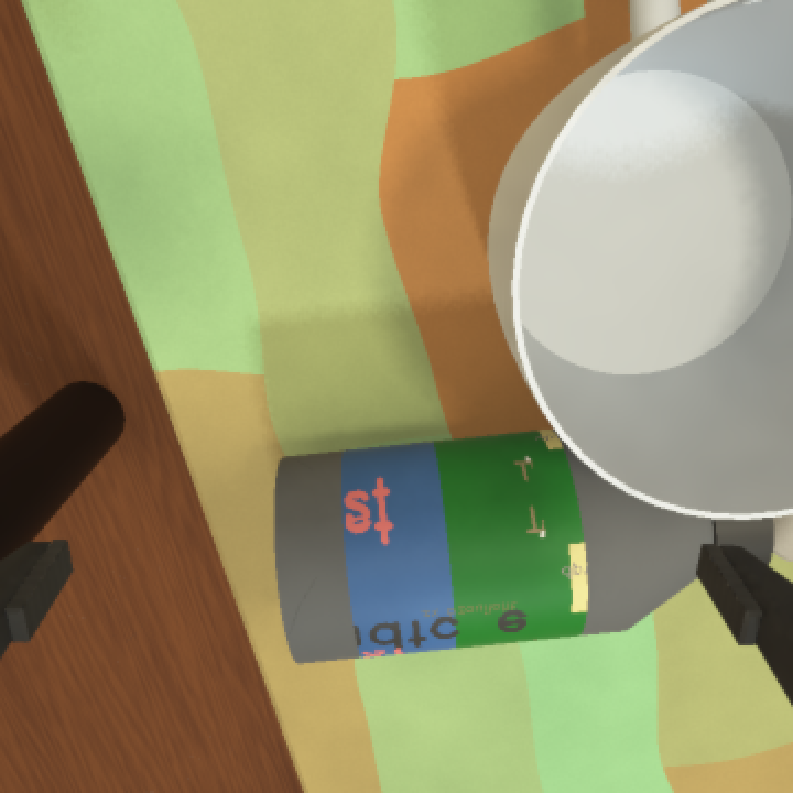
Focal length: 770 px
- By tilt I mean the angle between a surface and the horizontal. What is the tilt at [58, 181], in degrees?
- 0 deg
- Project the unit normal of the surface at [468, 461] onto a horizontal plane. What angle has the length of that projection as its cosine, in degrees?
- 15 deg
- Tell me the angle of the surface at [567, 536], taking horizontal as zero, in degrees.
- 26 deg
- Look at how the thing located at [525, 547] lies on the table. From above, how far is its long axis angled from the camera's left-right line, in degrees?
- 6 deg
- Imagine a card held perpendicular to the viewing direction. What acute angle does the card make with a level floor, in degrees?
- 18 deg
